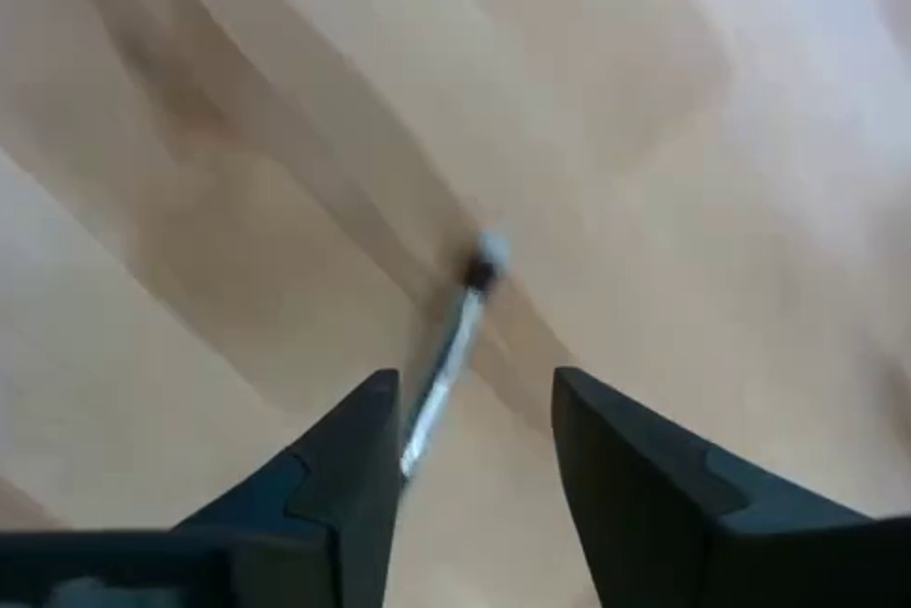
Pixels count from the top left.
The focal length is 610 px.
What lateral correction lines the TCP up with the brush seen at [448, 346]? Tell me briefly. For the brush seen at [448, 346]: 0.6 centimetres left.
